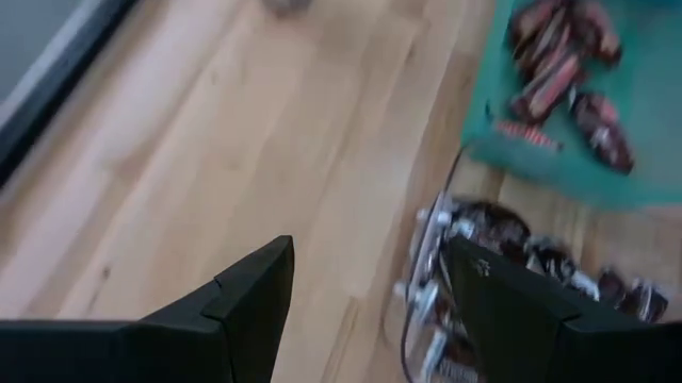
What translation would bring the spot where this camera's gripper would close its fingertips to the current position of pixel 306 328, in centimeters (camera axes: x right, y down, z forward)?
(-4.0, 9.0, 17.2)

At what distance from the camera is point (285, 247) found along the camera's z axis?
0.093m

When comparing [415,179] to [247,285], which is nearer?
[247,285]

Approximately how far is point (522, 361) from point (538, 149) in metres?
0.269

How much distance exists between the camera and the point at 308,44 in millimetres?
357

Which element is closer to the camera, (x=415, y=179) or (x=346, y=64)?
(x=415, y=179)

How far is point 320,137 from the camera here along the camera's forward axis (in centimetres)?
32.9

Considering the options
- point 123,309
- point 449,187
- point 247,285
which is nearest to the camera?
point 247,285

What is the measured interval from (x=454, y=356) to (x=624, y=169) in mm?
246

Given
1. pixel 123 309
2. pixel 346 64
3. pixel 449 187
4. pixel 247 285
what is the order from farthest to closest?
pixel 346 64, pixel 449 187, pixel 123 309, pixel 247 285

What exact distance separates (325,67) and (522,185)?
228 millimetres

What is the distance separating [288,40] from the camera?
0.356 meters

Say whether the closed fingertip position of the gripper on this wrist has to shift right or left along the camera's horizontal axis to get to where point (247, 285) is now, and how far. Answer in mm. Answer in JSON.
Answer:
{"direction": "left", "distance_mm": 30}

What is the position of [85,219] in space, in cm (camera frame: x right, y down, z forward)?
(-21.7, 2.1, 28.8)

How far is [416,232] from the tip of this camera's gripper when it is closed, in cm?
21.1

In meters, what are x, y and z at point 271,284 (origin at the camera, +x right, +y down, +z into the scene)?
(-0.016, 0.021, 0.079)

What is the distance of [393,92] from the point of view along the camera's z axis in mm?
350

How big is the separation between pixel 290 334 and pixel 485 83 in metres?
0.278

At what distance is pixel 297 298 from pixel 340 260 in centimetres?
4.8

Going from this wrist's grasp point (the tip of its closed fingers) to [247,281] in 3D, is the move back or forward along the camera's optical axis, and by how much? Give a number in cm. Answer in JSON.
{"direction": "back", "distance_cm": 3.7}

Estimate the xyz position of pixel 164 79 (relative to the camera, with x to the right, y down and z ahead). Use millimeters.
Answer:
(-172, -111, 330)

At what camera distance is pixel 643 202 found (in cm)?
30.6

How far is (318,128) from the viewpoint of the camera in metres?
0.332

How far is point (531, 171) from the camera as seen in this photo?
0.325 metres

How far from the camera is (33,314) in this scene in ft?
0.872

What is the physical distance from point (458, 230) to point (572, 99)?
0.627 feet
